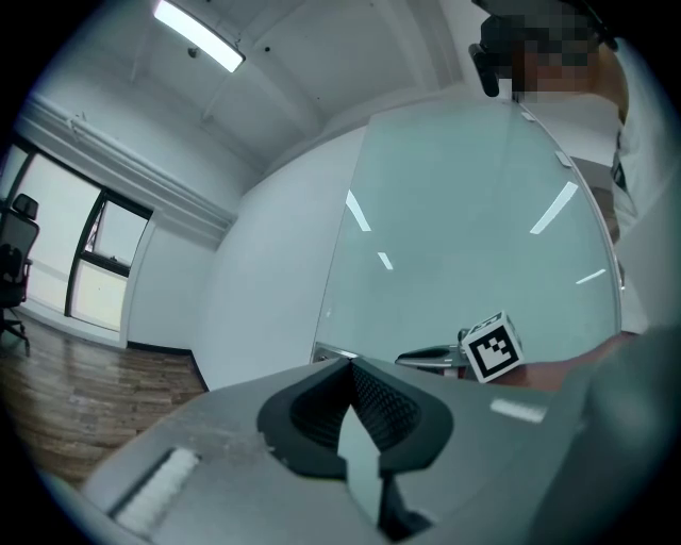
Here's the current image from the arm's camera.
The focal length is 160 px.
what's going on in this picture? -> it's a fisheye view from a gripper in a white-walled room, with a big greenish glass panel ahead, windows and a chair on the left, and a person partly visible on the right.
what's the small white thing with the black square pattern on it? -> a cube with a fiducial marker
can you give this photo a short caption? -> a gripper's wide-angle view of a bright room with a large glass board.
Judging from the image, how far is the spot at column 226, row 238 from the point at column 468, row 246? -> approx. 235.6 centimetres
